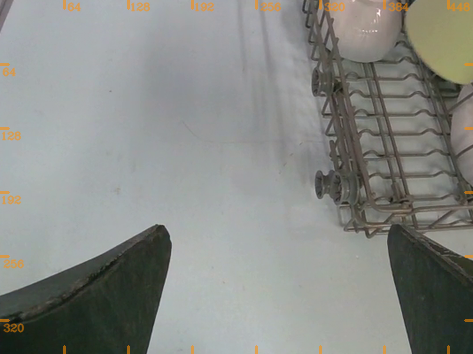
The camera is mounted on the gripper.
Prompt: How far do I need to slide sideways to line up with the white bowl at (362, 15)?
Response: 10.1 cm to the right.

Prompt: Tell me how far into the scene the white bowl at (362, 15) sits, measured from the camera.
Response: ~45.5 cm.

